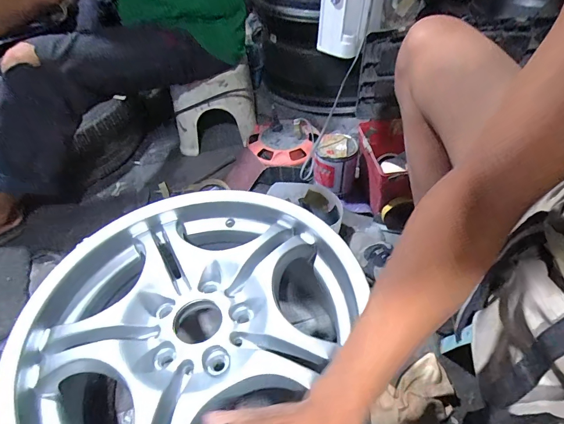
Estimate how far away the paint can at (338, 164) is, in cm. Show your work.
Opposite edges: (338, 132), (338, 196)
Actual size ≈ 15.8 cm
Apparent size = 196 - 132 = 64 px
Focal length ≈ 360 px
Depth = focal length · actual size / apparent size = 360 · 15.8 / 64 = 88.9 cm
